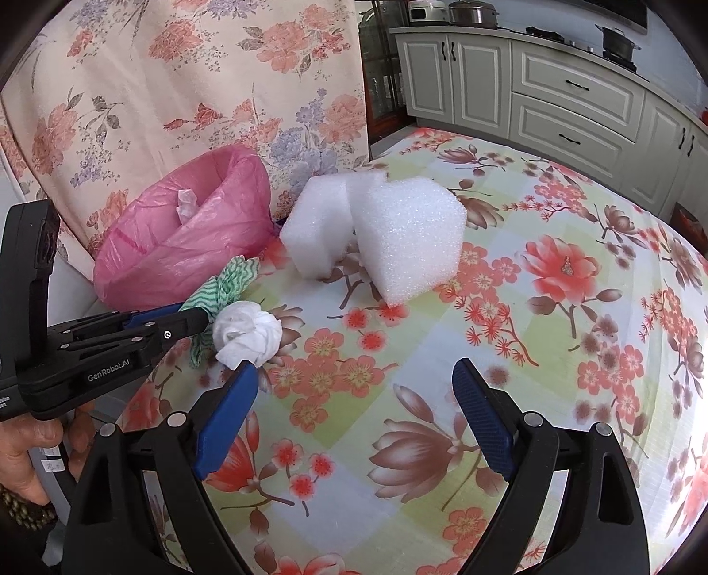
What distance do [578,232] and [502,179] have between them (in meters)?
0.106

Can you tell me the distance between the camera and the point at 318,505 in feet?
0.419

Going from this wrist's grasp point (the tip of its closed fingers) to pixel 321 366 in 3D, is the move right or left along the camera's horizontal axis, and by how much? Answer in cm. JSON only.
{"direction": "left", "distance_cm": 2.4}

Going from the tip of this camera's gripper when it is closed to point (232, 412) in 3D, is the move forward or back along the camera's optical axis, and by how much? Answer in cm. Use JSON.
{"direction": "back", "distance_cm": 4.5}

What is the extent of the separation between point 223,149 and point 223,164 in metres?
0.026

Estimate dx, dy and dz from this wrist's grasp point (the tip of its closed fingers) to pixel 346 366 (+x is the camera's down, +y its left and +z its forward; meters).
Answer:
(0.013, 0.007, 0.050)

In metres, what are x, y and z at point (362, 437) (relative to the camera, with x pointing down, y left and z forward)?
(0.088, -0.004, 0.150)

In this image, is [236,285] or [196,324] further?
[236,285]

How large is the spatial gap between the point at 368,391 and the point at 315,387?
36 millimetres

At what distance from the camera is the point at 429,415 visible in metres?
0.148

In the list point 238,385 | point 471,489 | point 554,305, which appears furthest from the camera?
point 554,305

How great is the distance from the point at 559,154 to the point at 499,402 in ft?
5.461

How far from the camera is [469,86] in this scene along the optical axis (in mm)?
1157

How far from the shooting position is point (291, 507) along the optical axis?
5.07 inches

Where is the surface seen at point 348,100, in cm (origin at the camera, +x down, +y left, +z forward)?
(-42.2, 1.7, 49.2)

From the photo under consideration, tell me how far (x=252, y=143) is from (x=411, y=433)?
0.481 metres

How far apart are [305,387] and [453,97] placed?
181.5 cm

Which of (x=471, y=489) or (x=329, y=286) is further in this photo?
(x=329, y=286)

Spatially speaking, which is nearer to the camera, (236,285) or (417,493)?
(417,493)

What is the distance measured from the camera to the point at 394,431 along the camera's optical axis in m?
0.148

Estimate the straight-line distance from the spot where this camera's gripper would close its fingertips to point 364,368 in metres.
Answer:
0.049

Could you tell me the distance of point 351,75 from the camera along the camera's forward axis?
1.486 feet

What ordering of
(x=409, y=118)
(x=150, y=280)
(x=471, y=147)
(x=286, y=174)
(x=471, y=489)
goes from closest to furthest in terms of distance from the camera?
(x=471, y=489)
(x=150, y=280)
(x=471, y=147)
(x=286, y=174)
(x=409, y=118)

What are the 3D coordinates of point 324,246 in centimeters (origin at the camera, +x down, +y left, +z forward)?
(-3.5, 2.4, 20.5)

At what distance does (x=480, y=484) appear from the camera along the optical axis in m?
0.116

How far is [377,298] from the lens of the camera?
20.5 centimetres

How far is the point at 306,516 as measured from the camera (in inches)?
4.88
